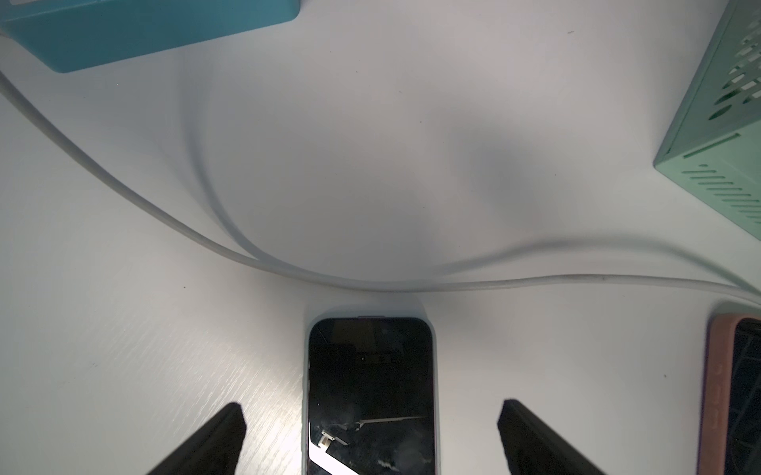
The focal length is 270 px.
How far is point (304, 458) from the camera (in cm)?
14.1
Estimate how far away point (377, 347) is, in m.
0.151
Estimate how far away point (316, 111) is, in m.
0.168
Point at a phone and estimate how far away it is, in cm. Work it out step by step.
Position in the image: (371, 384)
Edges: (306, 395), (434, 395)
Span in the image = 434 - 306 = 128 px
Actual span ≈ 7.1 cm
Distance from the camera = focal length * actual span / span in the image = 270 * 7.1 / 128 = 15.0 cm
